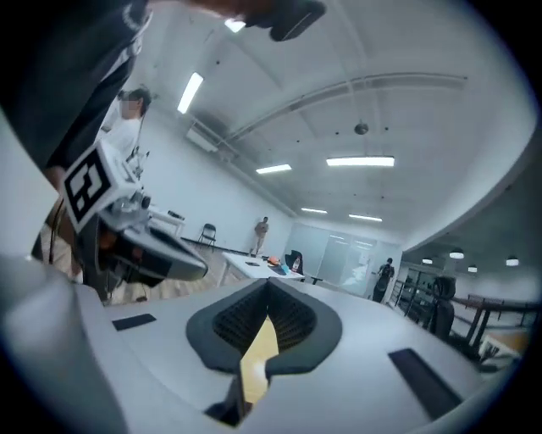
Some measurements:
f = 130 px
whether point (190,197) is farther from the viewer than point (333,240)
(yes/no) No
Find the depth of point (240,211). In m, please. 4.98 m
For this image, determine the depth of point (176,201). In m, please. 3.37 m
